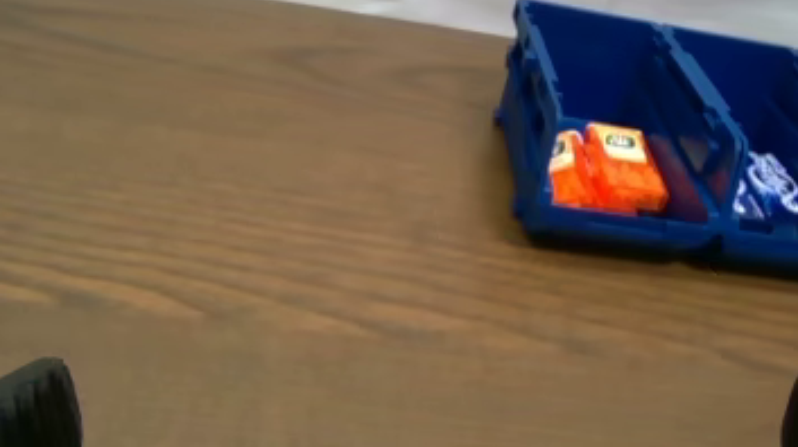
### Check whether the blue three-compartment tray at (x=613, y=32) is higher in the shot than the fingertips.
Yes

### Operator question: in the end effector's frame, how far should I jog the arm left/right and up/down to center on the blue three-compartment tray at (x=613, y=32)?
4.1 in to the right, 3.1 in down

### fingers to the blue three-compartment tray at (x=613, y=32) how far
Approximately 16.8 in

